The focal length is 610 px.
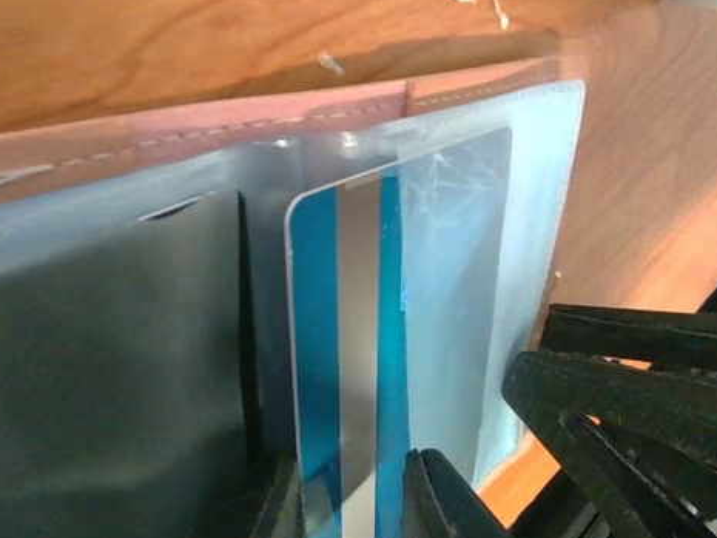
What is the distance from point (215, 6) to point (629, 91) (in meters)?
0.133

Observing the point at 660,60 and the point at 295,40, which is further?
the point at 660,60

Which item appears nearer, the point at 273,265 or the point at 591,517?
the point at 273,265

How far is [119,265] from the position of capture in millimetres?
64

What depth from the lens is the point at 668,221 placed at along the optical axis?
0.721 ft

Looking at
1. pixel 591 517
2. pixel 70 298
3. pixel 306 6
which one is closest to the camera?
pixel 70 298

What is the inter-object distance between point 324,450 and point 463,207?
0.046m

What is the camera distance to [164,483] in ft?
0.253

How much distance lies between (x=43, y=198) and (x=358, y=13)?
0.175 ft

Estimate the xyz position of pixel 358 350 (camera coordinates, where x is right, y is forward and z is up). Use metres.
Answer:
(0.000, 0.092, -0.012)

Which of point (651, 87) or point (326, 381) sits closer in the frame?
point (326, 381)

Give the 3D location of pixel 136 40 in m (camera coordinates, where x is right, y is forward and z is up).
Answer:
(-0.025, 0.066, 0.025)

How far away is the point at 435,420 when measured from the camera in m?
0.118

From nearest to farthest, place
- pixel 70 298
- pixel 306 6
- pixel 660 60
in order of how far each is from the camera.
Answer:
pixel 70 298 < pixel 306 6 < pixel 660 60

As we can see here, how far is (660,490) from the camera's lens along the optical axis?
0.136 meters

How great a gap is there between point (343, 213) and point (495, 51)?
57mm

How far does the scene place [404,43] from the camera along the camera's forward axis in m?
0.097

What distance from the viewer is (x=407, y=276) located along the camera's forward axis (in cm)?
9.7

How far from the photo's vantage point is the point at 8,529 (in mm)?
63

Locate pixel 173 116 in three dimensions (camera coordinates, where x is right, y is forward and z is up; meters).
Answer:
(-0.022, 0.070, 0.018)

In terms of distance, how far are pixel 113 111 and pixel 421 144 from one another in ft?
0.143

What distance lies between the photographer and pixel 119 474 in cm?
7.2
